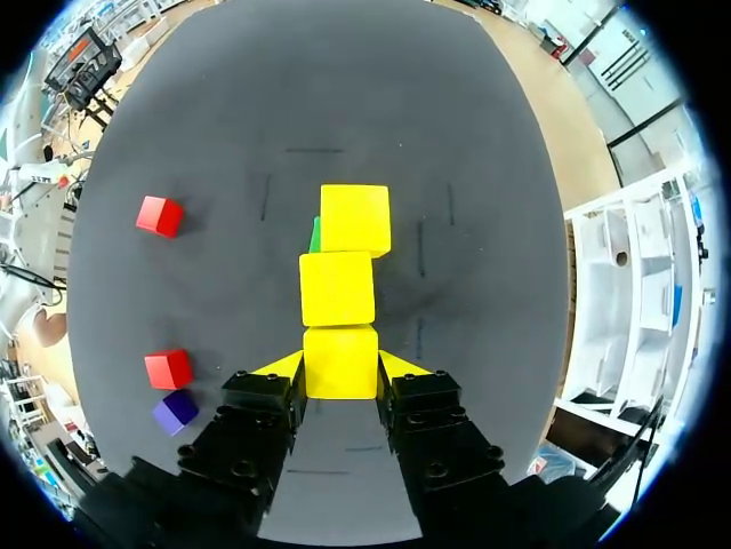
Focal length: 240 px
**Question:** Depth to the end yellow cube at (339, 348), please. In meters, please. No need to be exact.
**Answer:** 0.09 meters.

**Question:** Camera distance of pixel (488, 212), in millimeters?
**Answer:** 197 millimeters.

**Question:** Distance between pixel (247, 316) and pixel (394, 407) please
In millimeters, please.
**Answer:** 145 millimeters.

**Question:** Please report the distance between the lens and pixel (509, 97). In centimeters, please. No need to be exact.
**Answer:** 22 centimeters.

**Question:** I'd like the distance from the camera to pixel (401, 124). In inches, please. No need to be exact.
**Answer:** 8 inches.

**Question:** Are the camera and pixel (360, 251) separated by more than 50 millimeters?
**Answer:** Yes.

